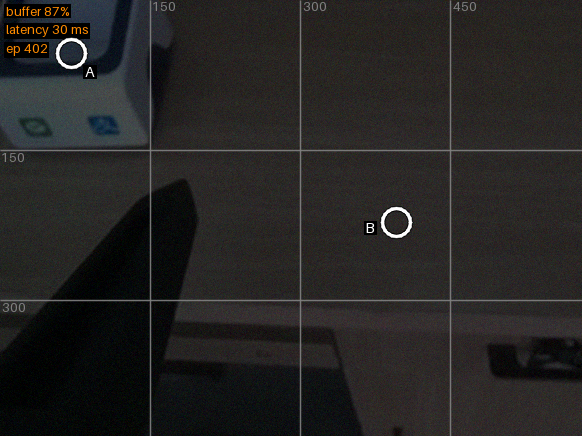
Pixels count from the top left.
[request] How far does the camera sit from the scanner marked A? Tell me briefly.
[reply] Close to 17.5 in.
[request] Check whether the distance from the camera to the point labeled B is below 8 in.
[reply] nope
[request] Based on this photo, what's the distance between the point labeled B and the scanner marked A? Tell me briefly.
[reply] Roughly 9.0 in in a straight line.
